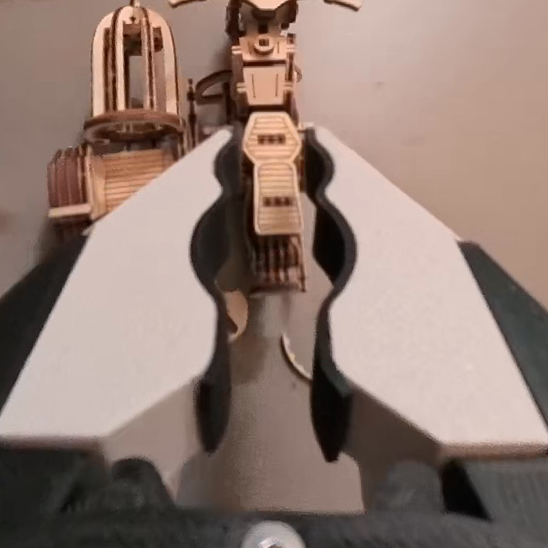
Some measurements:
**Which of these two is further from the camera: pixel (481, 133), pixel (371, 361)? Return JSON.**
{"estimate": "pixel (481, 133)"}

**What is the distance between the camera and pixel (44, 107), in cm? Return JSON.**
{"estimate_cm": 21.2}

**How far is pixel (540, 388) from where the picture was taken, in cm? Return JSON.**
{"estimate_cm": 7.3}

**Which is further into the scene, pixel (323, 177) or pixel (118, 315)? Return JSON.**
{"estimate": "pixel (323, 177)"}

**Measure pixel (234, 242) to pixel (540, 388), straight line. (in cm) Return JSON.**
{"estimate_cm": 14.4}

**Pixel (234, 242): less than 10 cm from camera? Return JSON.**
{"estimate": false}

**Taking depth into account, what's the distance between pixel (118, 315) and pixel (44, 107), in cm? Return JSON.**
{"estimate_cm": 16.5}

